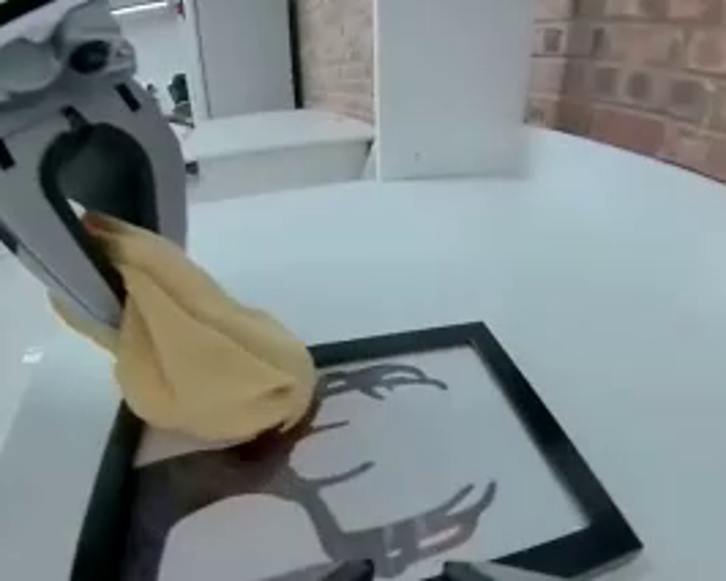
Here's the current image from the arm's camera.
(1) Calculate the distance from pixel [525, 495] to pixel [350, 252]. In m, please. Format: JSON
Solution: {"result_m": 0.265}
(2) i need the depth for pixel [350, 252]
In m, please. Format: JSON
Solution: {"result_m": 0.370}
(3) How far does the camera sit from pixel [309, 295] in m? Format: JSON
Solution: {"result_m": 0.301}
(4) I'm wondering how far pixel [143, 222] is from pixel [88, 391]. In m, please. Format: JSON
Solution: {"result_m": 0.107}
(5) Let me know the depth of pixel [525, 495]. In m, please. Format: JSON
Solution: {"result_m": 0.143}
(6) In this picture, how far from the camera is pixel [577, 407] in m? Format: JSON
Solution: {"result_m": 0.186}
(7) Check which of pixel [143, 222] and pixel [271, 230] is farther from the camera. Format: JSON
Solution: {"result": "pixel [271, 230]"}
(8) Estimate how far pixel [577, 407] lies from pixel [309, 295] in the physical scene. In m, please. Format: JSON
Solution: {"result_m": 0.194}
